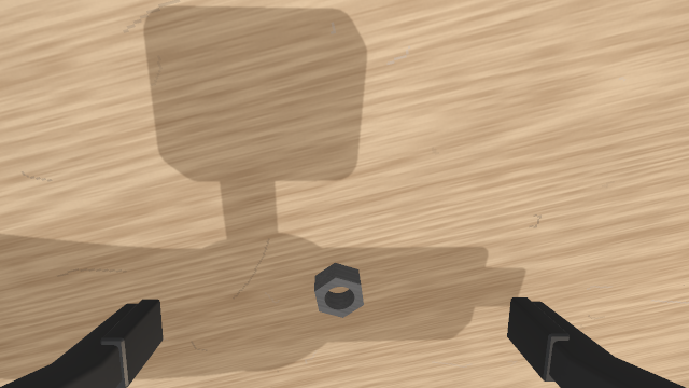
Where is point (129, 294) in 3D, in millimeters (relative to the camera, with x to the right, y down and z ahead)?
(-77, 36, 138)

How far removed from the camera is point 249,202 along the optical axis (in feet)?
0.41

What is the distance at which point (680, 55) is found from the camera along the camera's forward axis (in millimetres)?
111

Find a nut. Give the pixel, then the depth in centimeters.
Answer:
(338, 300), 14.0 centimeters

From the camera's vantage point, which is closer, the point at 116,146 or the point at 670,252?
the point at 116,146

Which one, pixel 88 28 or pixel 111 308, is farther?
pixel 111 308

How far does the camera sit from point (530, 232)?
0.14 m

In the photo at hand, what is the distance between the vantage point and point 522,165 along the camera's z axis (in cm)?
12.4

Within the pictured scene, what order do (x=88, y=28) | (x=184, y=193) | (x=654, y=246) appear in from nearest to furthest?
(x=88, y=28), (x=184, y=193), (x=654, y=246)

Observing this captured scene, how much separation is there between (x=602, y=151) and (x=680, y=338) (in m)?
0.11

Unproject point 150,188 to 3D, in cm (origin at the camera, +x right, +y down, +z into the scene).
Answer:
(-6.0, -0.2, 12.0)

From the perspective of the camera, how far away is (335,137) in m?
0.12

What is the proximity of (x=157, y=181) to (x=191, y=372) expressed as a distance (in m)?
0.09

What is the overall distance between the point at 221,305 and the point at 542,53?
0.13 meters

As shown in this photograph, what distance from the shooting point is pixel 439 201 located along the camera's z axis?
5.05 inches

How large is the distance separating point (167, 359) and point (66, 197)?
75 millimetres

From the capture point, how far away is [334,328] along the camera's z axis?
15.2cm

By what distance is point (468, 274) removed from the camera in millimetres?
144
